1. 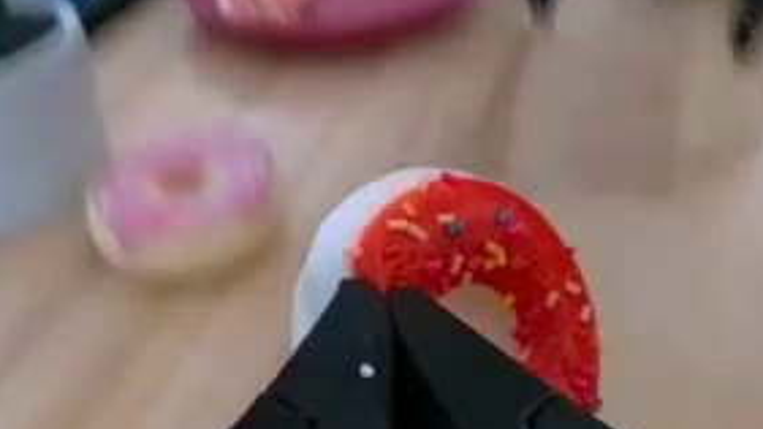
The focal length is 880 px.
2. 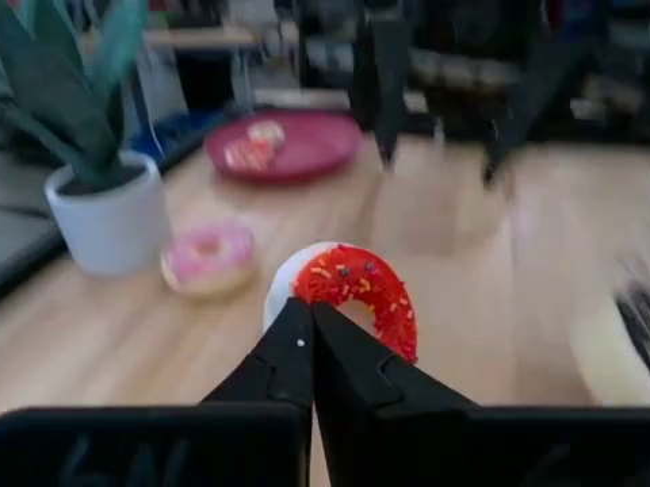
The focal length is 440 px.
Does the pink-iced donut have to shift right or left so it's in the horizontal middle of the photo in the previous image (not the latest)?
right
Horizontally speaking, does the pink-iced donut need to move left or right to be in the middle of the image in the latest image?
right
